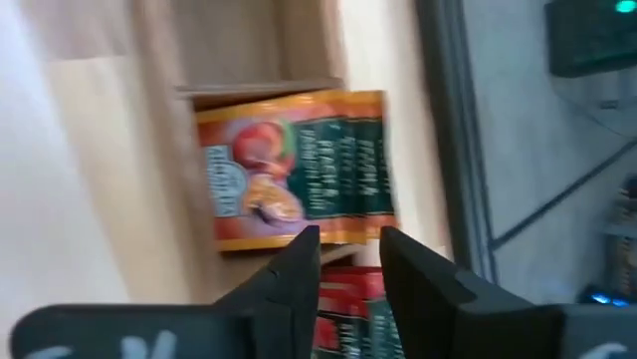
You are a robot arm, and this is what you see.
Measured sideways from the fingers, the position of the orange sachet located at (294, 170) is 0.021 metres left.
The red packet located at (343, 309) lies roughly 0.040 metres from the fingertips.
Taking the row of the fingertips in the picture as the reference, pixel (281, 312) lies below it.
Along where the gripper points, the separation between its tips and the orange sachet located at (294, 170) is 0.034 metres.
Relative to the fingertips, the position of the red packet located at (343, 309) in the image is lower.
